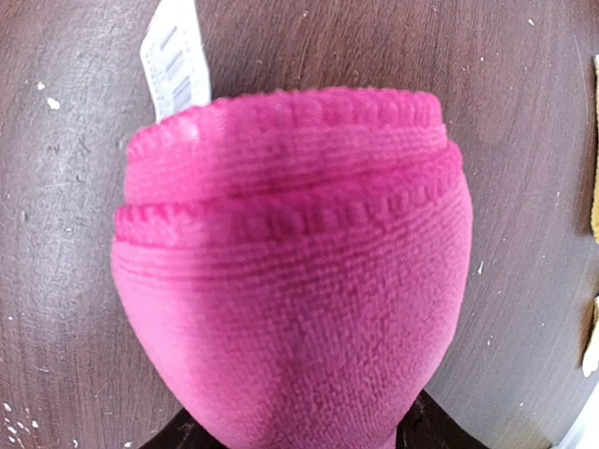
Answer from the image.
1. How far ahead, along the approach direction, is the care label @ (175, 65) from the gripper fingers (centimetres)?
1.6 cm
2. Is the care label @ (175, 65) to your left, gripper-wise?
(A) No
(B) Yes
(B) Yes
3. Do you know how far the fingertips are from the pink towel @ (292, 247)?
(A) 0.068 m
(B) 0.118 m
(A) 0.068 m
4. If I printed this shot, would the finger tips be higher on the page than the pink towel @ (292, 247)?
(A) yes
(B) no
(B) no
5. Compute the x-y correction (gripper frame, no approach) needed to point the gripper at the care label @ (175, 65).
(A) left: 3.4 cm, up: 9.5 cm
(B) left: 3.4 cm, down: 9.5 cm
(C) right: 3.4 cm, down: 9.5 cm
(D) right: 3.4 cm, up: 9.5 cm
(A) left: 3.4 cm, up: 9.5 cm
